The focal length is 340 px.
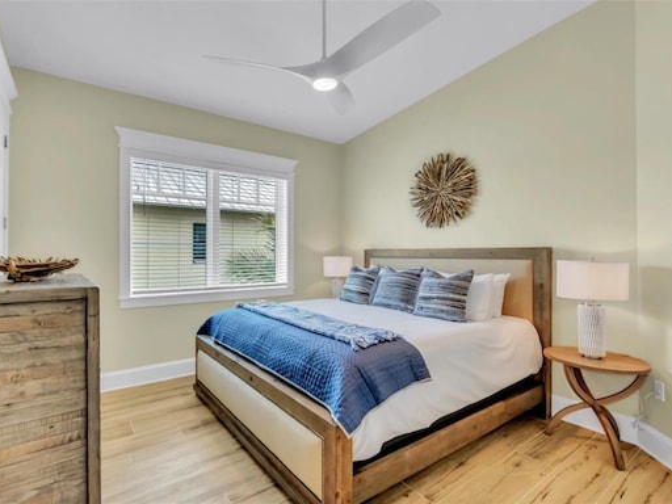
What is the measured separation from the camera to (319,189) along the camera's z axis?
15.5 feet

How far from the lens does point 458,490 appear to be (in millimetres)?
1915

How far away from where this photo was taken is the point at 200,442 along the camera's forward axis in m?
2.24

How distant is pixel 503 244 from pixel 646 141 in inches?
44.5

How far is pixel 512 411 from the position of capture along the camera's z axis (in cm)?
256

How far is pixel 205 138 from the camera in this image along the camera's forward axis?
3.65 m

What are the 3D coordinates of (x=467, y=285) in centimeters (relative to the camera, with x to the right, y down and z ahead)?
(103, 27, 284)

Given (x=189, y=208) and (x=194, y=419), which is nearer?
(x=194, y=419)

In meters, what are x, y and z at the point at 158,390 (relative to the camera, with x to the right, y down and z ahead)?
(-1.66, 1.29, 3.05)

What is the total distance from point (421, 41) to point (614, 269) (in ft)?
6.81

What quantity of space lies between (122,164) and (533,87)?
3674 millimetres

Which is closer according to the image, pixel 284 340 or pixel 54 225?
pixel 284 340

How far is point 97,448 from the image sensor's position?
1094 millimetres

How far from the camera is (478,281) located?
2.92 meters

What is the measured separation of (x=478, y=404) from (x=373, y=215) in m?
2.57

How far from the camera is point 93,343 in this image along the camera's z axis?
1.10m

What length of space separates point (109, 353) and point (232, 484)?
77.5 inches

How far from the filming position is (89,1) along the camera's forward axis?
2069mm

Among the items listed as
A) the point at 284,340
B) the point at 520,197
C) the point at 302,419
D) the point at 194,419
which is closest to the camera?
the point at 302,419

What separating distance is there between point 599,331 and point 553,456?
2.73 ft

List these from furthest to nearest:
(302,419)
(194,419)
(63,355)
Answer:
(194,419), (302,419), (63,355)

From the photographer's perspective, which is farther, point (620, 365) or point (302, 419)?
point (620, 365)

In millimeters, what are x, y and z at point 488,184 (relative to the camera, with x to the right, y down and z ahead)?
(1358, -610, 3256)
